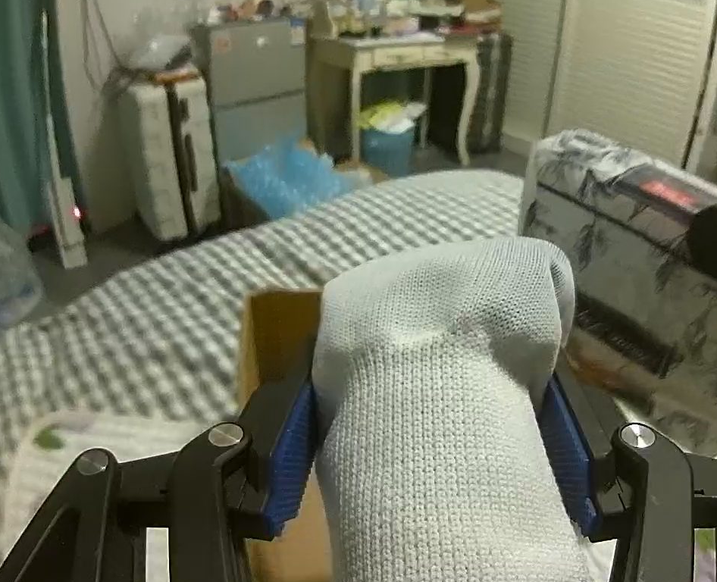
From where the picture was taken, the surface at (445, 51) is about 6.1 ft away.
Between the surface at (267, 503) and the surface at (246, 201), the lens is nearest to the surface at (267, 503).
A straight line from the surface at (411, 79) to the surface at (373, 117) would be 1.4 ft long.
From where the picture was taken, the surface at (173, 439) is about 1.0 ft away.
The z-distance from the camera to the surface at (373, 117) is 6.4 ft.
